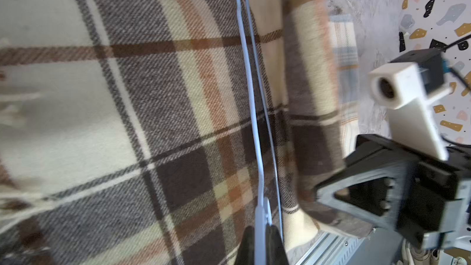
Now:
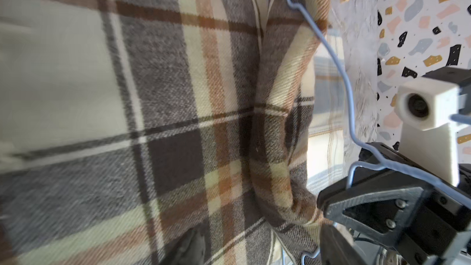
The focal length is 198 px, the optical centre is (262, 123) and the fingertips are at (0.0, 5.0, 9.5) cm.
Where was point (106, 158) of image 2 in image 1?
[121, 188]
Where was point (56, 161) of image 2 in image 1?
[80, 196]
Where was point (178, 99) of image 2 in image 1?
[179, 123]
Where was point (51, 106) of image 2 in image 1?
[69, 153]
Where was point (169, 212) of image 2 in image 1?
[182, 224]
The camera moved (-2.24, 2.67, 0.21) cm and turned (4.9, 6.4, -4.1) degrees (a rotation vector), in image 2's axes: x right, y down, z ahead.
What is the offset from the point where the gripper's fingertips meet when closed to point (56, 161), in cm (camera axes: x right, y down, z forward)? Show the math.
In image 1: (80, 196)
Lens distortion: small
Without the rotation = (80, 196) rotated by (-4.9, -6.4, 4.1) degrees = (20, 210)
Shift in y = 210 - 161 = 49 px
Pixels from centre = 210 - 123 = 87 px
Depth = (focal length × move down - pixels from centre × move ahead) / shift = (198 × 2.67 - 87 × 0.21) / 49 = (528.66 - 18.27) / 49 = 510.39 / 49 = 10.4 cm
Right of the camera ≈ -10.9 cm
Down from the camera ≈ 1.8 cm
Offset = (right, down, depth) - fingertips = (-10.9, 1.8, 10.4) - (0.0, 5.0, 9.5) = (-10.9, -3.2, 0.9) cm
If I closed now, would that point be between the fingertips? no
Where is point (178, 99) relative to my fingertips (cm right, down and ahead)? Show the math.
In image 1: (179, 123)
Lens distortion: small
Without the rotation = (179, 123) rotated by (-4.9, -6.4, 4.1) degrees = (151, 133)
Shift in y = 133 - 99 = 34 px
Pixels from centre = 133 - 123 = 10 px
Depth = (focal length × move down - pixels from centre × move ahead) / shift = (198 × 2.67 - 10 × 0.21) / 34 = (528.66 - 2.1) / 34 = 526.56 / 34 = 15.5 cm
Right of the camera = (x - centre x) × depth / focal length = (178 - 262) × 15.5 / 198 = -6.6 cm
Down from the camera = (y - centre y) × depth / focal length = (99 - 123) × 15.5 / 198 = -1.9 cm
Offset = (right, down, depth) - fingertips = (-6.6, -1.9, 15.5) - (0.0, 5.0, 9.5) = (-6.6, -6.9, 6.0) cm
If I closed now, would that point be between the fingertips? no
